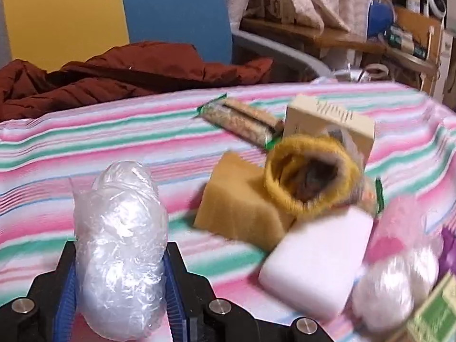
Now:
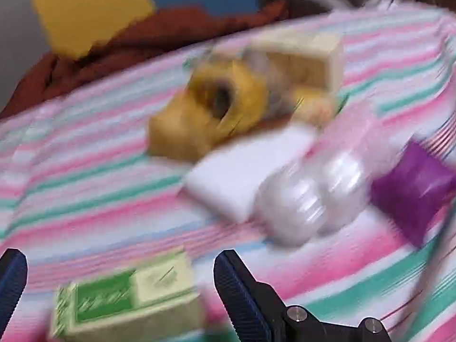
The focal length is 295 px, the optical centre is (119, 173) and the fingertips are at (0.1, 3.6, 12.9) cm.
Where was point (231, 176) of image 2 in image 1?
[321, 267]
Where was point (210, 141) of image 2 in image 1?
[286, 221]
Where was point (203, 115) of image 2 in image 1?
[282, 191]
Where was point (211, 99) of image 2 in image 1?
[292, 175]
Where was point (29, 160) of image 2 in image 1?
out of view
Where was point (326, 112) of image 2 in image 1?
[373, 196]
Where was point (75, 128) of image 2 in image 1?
[64, 164]
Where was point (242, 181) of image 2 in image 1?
[331, 272]
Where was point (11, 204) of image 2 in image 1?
out of view
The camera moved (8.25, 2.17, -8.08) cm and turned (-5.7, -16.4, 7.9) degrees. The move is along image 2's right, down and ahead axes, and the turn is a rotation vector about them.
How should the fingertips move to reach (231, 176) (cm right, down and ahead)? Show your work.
Same point in image 1: (321, 267)
Lens distortion: too large to triangulate
Depth ≈ 18.0 cm
Right of the camera ≈ 7.2 cm
Down from the camera ≈ 0.2 cm
Offset = (right, down, depth) − fingertips = (7.2, 0.2, 18.0) − (0.1, 3.6, 12.9) = (7.1, -3.4, 5.1) cm
Between the fingers? no
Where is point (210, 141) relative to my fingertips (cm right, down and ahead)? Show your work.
Same point in image 1: (286, 221)
Lens distortion: too large to triangulate
Depth ≈ 20.9 cm
Right of the camera ≈ 6.7 cm
Down from the camera ≈ -2.3 cm
Offset = (right, down, depth) − fingertips = (6.7, -2.3, 20.9) − (0.1, 3.6, 12.9) = (6.6, -5.9, 8.0) cm
Between the fingers? no
